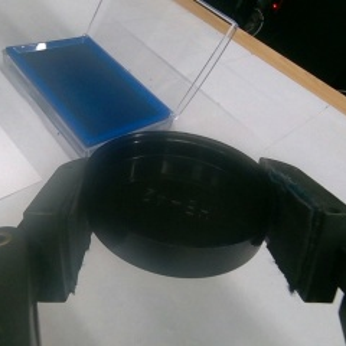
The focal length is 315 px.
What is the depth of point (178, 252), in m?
0.066
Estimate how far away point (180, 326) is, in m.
0.166
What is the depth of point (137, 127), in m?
0.241
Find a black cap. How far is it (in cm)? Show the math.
Location: (176, 210)
Edges: (84, 184), (269, 224)
Size in the image = sqrt((269 - 84)^2 + (224 - 184)^2) = 189 px
Real size ≈ 4.6 cm
Distance from the camera = focal length * real size / size in the image = 315 * 4.6 / 189 = 7.7 cm
